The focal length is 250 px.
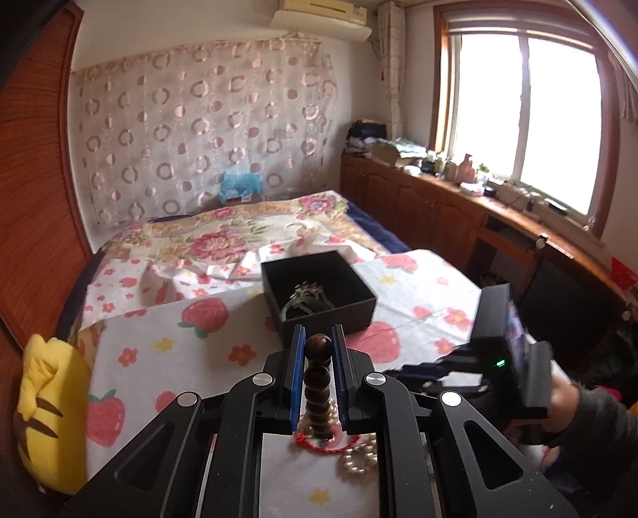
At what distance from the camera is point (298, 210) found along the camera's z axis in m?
1.405

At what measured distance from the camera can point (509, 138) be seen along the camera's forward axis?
45.54 inches

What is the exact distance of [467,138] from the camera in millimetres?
1520

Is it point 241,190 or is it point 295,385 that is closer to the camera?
point 295,385

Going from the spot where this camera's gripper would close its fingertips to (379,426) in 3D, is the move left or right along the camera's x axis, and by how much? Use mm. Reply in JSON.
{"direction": "right", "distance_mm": 19}

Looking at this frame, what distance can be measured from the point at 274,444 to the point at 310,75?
7.676ft

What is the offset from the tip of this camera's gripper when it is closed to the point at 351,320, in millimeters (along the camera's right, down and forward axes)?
(43, 29, 182)

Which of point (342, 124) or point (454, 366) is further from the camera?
point (342, 124)

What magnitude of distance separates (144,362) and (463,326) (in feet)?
1.575

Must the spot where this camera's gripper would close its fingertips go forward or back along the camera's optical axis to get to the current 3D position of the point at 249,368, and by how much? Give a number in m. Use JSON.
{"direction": "forward", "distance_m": 0.144}

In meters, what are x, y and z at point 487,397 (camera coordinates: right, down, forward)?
(0.144, 0.108, 0.153)

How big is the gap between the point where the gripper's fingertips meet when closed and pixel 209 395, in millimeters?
196

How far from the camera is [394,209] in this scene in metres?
1.755

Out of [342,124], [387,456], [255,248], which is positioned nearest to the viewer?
[387,456]

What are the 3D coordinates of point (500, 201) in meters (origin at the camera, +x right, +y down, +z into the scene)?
(1.180, -0.454, 1.229)

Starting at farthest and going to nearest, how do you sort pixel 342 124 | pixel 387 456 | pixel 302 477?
pixel 342 124, pixel 302 477, pixel 387 456

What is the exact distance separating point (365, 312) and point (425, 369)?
0.357ft

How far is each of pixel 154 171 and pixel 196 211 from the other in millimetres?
536

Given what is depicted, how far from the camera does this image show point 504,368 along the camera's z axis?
130 mm

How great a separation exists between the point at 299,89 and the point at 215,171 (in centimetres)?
100.0

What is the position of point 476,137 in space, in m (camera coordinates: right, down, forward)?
(1.252, -1.063, 1.433)

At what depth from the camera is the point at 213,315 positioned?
1.119ft

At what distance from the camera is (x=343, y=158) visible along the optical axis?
7.159 ft

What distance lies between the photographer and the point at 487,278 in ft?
4.607

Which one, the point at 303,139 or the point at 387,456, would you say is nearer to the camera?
the point at 387,456

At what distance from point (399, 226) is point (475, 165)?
29.26 inches

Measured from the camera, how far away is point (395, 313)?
0.366 m
